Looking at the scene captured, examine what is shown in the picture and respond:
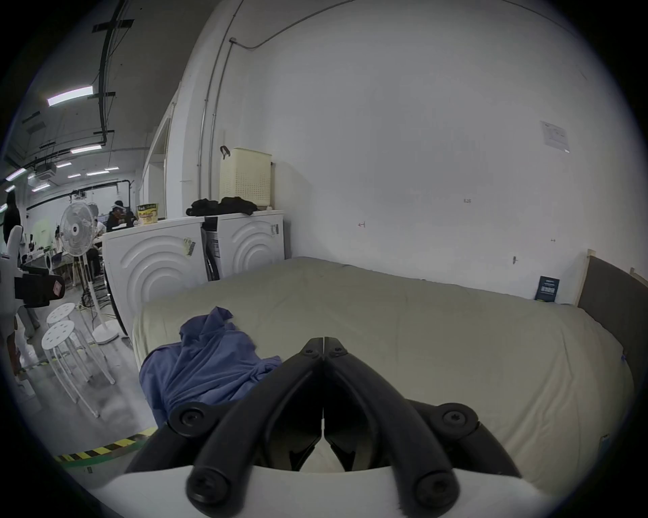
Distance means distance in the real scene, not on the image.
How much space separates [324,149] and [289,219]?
637 millimetres

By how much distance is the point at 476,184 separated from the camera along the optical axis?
78.7cm

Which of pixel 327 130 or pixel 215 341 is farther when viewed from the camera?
pixel 327 130

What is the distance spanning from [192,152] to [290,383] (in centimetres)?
214.8

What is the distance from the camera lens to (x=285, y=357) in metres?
0.44

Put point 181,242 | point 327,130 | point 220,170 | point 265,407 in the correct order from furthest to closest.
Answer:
point 220,170, point 327,130, point 181,242, point 265,407

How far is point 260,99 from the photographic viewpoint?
1487mm

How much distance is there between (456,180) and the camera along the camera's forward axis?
849 millimetres

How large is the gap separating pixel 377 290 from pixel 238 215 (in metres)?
0.92

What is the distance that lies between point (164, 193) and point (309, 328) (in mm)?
2816

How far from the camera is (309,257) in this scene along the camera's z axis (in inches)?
55.29

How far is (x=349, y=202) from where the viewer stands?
125.4 centimetres

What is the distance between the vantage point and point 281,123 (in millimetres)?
1419

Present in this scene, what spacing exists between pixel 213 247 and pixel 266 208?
2.106 ft

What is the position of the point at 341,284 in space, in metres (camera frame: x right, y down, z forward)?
(0.081, 0.122, 0.911)

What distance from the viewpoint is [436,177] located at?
2.973ft

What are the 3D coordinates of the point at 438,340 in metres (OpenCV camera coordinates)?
(0.341, 0.243, 0.474)

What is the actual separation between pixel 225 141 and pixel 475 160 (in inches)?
87.70

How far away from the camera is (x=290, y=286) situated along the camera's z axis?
882mm

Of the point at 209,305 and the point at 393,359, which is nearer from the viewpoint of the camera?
the point at 393,359

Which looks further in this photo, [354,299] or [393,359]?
[354,299]

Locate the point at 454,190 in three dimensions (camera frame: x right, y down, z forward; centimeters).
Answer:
(72.7, -38.8, 86.7)

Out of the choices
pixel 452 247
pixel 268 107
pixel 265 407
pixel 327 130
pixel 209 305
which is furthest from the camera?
pixel 268 107
